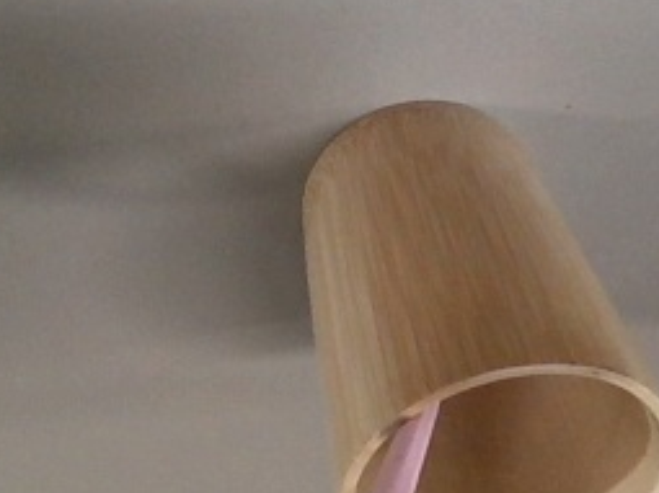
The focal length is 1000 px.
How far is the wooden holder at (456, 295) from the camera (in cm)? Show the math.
Physical span ≈ 7.3 cm
Edge pixels: (324, 366), (621, 324)
Span in pixels = √((621 - 324)² + (366 - 324)²) = 300 px
Depth = focal length · physical span / span in pixels = 1000 · 7.3 / 300 = 24.3 cm
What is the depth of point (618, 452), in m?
0.255
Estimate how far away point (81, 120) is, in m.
0.299
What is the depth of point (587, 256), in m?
0.365
